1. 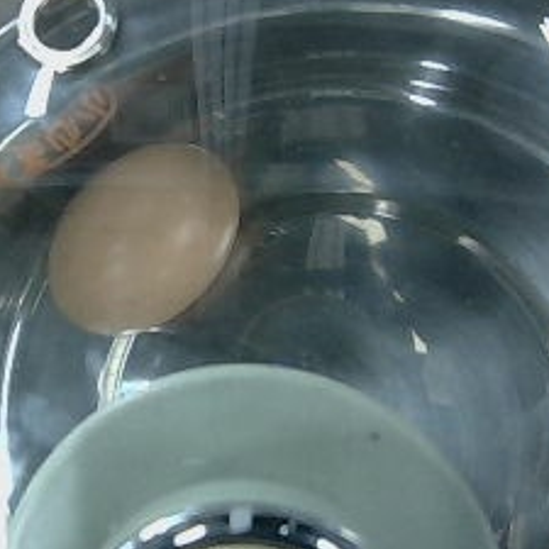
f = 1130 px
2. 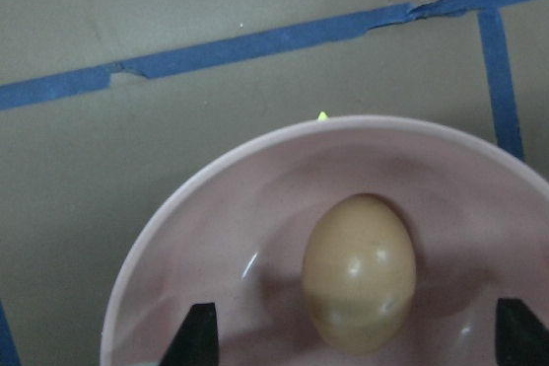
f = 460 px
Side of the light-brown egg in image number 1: left.
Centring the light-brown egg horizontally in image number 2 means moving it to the left.
